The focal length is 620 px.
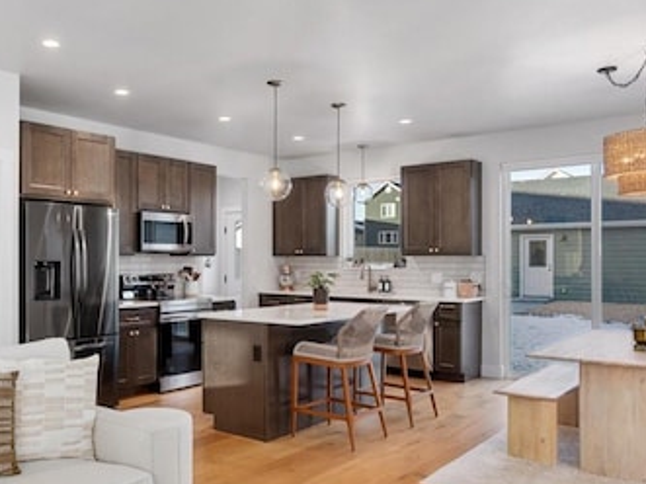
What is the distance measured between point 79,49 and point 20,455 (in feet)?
8.91

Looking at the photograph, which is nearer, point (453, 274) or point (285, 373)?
point (285, 373)

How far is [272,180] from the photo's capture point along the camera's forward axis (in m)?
5.05

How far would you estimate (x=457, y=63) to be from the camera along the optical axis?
462 centimetres

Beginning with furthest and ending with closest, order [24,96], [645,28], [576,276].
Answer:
1. [576,276]
2. [24,96]
3. [645,28]

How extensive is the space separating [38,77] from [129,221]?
74.9 inches

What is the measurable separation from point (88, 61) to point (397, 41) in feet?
6.77

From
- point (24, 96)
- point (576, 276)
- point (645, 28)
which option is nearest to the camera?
point (645, 28)

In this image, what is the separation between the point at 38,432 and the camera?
2344 mm

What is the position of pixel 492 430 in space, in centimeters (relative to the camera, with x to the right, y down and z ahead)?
(126, 144, 489)

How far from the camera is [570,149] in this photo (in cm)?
678

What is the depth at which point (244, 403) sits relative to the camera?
4480mm

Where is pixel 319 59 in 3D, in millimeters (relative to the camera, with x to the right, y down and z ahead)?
(-53, -1242, 4375)

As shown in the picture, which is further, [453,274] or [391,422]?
[453,274]

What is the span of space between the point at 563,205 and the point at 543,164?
47 centimetres

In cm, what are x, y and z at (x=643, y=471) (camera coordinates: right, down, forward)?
(181, 134, 385)

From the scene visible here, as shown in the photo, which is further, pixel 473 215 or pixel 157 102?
pixel 473 215

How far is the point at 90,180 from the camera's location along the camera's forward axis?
5043 millimetres

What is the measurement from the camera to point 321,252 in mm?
7856

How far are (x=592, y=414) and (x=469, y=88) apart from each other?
2650 mm

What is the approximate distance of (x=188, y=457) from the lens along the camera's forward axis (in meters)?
2.57

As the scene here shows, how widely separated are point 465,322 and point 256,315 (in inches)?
114

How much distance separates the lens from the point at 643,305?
6560mm
